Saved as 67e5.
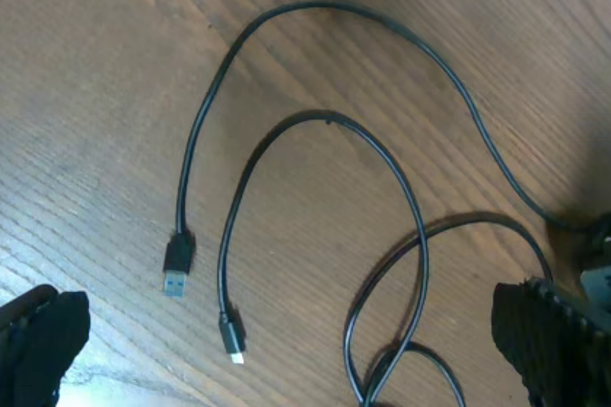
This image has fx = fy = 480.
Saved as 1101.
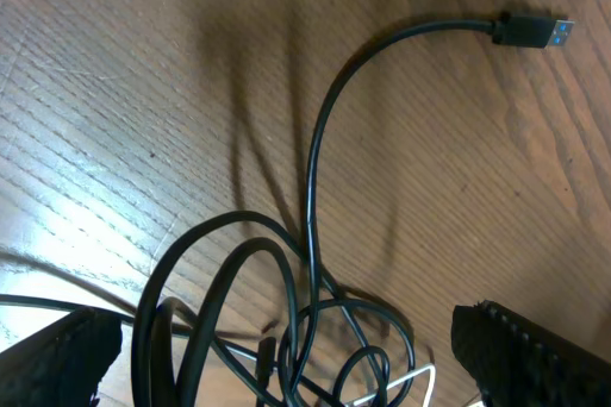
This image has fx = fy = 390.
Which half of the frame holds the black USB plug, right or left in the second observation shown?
right
